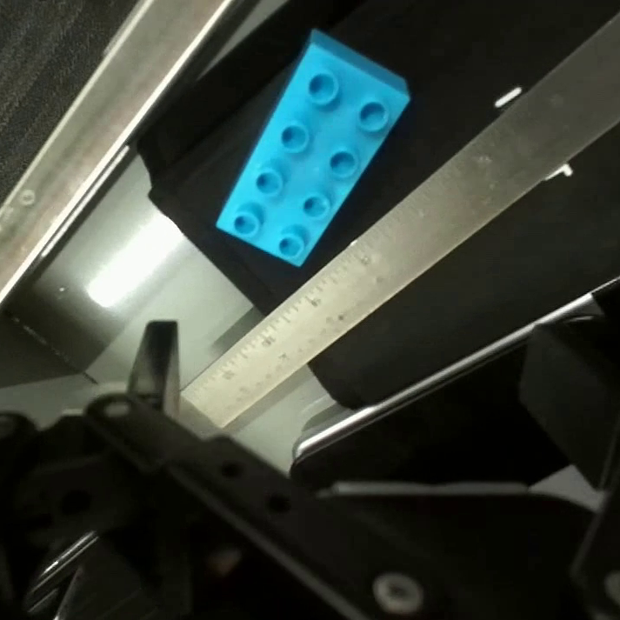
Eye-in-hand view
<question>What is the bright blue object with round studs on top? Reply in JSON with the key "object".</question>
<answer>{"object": "toy building brick"}</answer>
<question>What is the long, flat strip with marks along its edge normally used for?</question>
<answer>It is normally used for measuring lengths and drawing straight lines.</answer>
<question>how far is it the metal ruler near (x=418, y=218) to the whole block near (x=313, y=151)
Report lengths in m. Reply in plain English.</question>
<answer>Straight-line distance, the metal ruler near (x=418, y=218) to the whole block near (x=313, y=151): 0.047 meters.</answer>
<question>I need the length of the whole block near (x=313, y=151). Report lengths in m. Answer in a sentence.</question>
<answer>In real life, the whole block near (x=313, y=151) is about 0.069 meters long.</answer>
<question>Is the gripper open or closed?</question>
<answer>The gripper looks open, with its dark fingers spread apart.</answer>
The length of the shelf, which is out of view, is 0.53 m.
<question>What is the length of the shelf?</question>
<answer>The shelf is 0.53 m long.</answer>
<question>Grasp planning: width of the whole block near (x=313, y=151)? Report lengths in m. Answer in a sentence.</question>
<answer>From the image, the width of the whole block near (x=313, y=151) is estimated at 0.034 meters.</answer>
